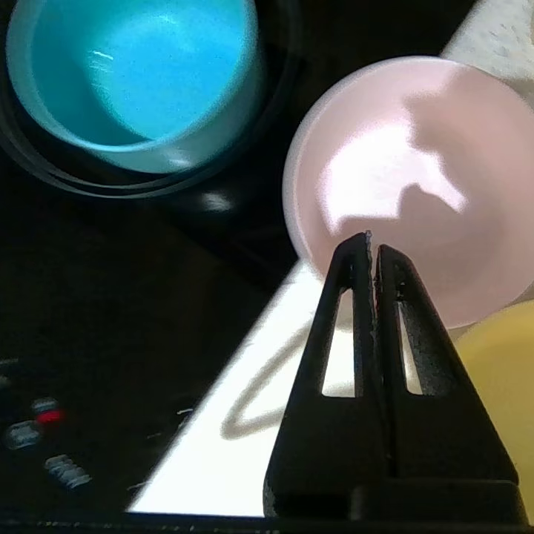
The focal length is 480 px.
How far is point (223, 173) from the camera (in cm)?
25.7
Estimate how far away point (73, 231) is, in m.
0.260
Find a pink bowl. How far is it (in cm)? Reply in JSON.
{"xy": [420, 165], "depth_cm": 24.5}
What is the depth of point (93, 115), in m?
0.242
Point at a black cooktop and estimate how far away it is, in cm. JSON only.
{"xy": [55, 308], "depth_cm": 25.7}
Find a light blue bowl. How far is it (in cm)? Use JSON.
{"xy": [137, 71], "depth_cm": 25.8}
